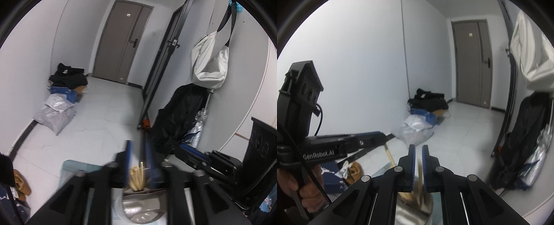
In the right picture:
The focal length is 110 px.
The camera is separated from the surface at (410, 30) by 106.7cm.
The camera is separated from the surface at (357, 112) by 91.3cm.
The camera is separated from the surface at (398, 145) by 117.6cm.
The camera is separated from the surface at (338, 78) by 68.4cm.
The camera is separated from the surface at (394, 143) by 121.0cm.
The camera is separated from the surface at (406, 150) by 109.6cm.
